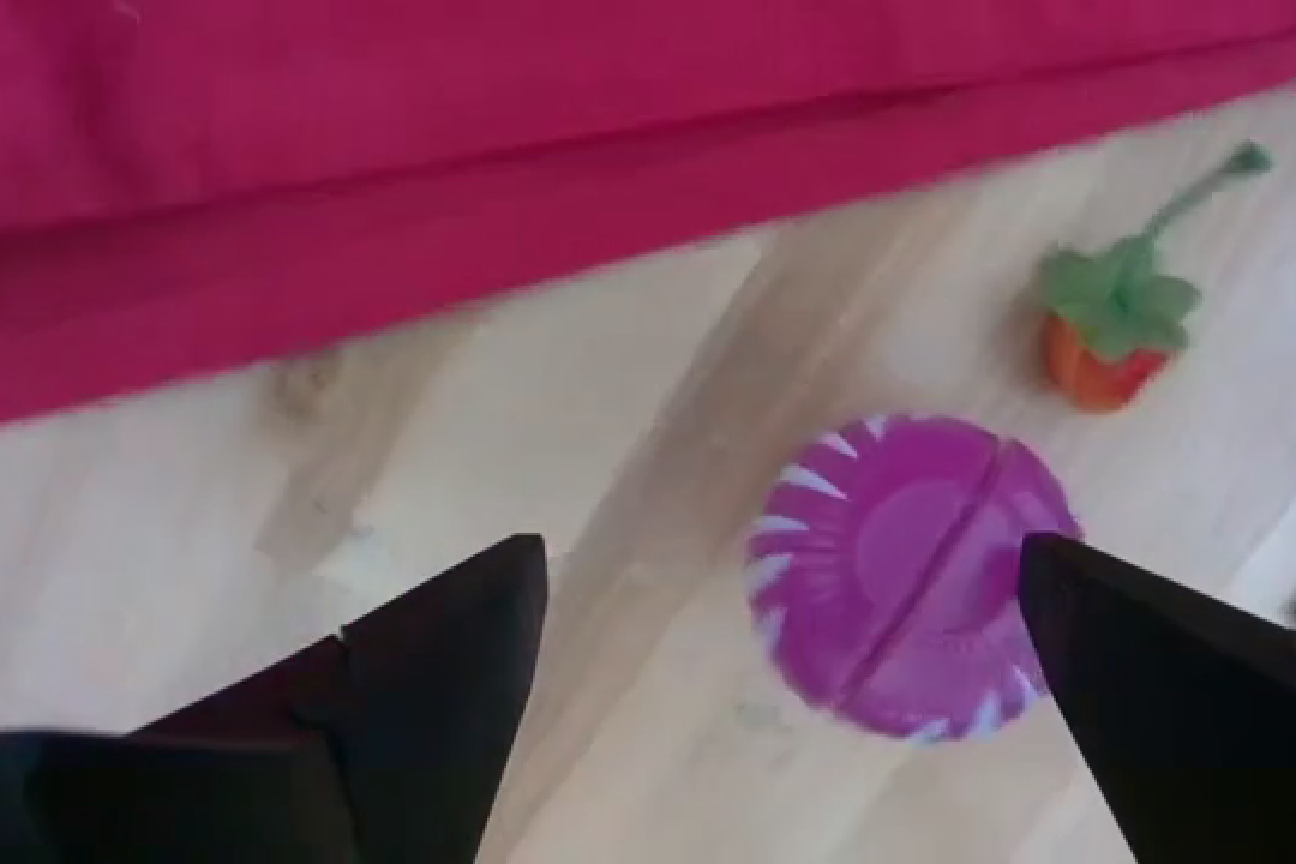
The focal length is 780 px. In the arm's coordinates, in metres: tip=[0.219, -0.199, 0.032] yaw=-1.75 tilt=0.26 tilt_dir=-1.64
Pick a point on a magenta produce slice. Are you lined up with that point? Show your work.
Magenta produce slice: at (906, 577)
Spot straight below the gripper: (762, 536)
Gap right in the image ≈ 0.018 m
Gap up in the image ≈ -0.004 m
Image right, in the arm's axes = (cos(yaw), sin(yaw)) = (cos(-1.75), sin(-1.75)) = (-0.178, -0.984)
Image up, in the arm's axes = (-sin(yaw), cos(yaw)) = (0.984, -0.178)
Move = gap right × image right + gap up × image up = 0.018 × (-0.178, -0.984) + (-0.004) × (0.984, -0.178) = (-0.007, -0.017) m
Goal = tip + move = (0.219, -0.199) + (-0.007, -0.017) = (0.212, -0.216) m
Distance to move = √((-0.007)² + (-0.017)²) = 0.018 m
Lined up (within 0.02 m)? 0.018 < 0.02, so yes
